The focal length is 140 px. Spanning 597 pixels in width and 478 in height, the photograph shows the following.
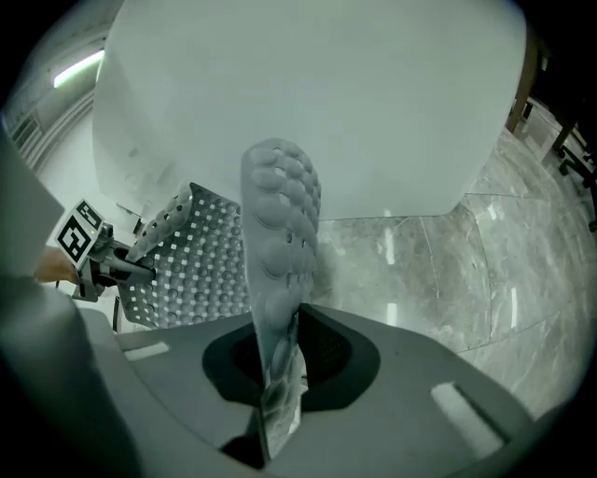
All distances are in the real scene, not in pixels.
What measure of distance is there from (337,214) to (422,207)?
21.2 cm

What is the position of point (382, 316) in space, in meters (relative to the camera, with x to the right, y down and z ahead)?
(0.182, 0.171, 0.248)

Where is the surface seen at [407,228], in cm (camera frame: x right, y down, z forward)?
(27.0, -1.9, 29.5)

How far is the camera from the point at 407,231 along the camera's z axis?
0.293 metres

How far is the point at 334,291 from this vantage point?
312 millimetres

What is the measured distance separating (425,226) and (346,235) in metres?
0.205

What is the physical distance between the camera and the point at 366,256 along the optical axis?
31.2cm

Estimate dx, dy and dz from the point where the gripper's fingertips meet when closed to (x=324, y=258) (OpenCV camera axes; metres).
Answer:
(0.076, 0.004, 0.246)

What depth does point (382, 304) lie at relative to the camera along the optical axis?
258 millimetres

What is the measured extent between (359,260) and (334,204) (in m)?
0.144

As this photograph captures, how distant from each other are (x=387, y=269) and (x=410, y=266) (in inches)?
2.12

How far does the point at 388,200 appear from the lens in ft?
0.914

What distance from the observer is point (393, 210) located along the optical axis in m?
0.300

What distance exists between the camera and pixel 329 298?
31.0 cm

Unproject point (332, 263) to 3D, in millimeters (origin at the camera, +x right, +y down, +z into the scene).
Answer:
(88, 69, 339)

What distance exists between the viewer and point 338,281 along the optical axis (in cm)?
31.7

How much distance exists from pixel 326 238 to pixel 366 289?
16.1 cm

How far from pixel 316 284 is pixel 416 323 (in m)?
0.241

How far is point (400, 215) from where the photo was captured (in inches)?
12.07
